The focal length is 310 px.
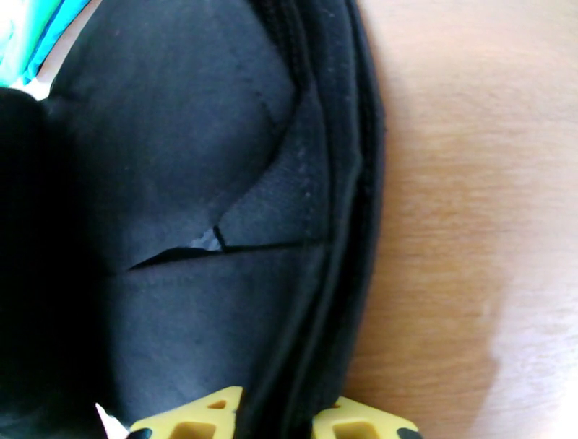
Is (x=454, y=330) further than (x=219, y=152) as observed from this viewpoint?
No

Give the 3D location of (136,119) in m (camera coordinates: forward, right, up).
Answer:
(0.103, -0.058, 0.047)

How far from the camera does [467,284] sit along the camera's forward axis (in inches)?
2.43

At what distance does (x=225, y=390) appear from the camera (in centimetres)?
8.1

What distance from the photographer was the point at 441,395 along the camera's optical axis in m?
0.068

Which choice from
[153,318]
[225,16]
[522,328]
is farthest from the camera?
[153,318]

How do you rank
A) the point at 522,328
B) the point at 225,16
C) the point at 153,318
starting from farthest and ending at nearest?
the point at 153,318
the point at 225,16
the point at 522,328

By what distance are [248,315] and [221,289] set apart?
0.037ft

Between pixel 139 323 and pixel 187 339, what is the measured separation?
30 mm

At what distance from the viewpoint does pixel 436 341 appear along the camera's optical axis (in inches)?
2.65

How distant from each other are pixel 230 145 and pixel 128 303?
0.081 m

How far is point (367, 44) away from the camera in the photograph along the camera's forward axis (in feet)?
0.205

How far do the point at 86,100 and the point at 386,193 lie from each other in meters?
0.154

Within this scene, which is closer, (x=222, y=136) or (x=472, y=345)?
(x=472, y=345)

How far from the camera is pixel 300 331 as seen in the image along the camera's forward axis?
0.077 metres

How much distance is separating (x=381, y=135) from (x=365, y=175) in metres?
0.010

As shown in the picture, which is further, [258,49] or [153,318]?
[153,318]

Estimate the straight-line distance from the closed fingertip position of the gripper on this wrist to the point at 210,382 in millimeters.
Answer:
29

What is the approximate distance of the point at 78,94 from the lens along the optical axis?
12.7 centimetres

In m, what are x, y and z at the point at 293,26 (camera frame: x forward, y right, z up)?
(0.068, 0.003, 0.059)

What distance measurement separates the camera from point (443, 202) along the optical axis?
0.204ft

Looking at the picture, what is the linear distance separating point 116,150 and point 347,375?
0.122 m

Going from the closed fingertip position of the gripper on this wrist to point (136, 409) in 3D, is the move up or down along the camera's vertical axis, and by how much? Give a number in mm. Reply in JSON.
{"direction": "down", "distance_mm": 45}

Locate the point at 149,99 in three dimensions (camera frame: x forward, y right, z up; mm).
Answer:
(99, -51, 53)

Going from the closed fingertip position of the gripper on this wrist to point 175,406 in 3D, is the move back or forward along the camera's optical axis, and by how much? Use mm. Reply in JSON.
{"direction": "forward", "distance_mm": 24}

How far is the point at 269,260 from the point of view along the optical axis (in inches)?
3.19

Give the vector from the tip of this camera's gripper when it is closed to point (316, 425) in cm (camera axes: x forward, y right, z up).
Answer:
(-2.4, 0.7, 0.1)
